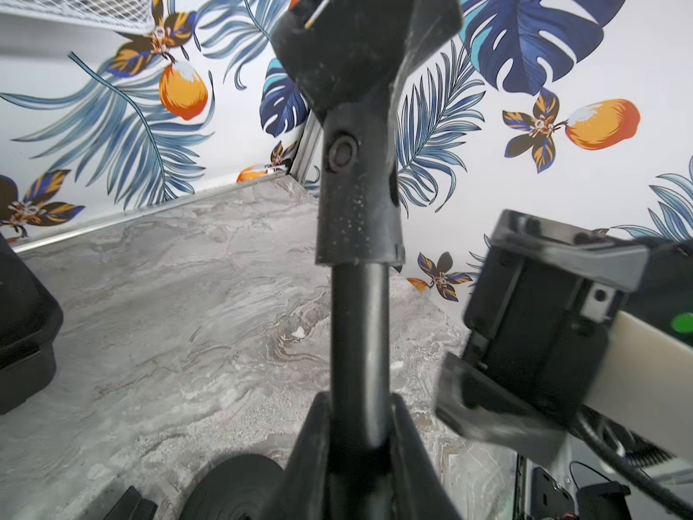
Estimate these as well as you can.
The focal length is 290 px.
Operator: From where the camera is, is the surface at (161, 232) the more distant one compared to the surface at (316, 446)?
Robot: yes
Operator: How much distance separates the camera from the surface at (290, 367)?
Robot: The surface at (290, 367) is at a depth of 429 mm.
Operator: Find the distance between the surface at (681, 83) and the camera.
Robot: The surface at (681, 83) appears at a camera distance of 362 mm.
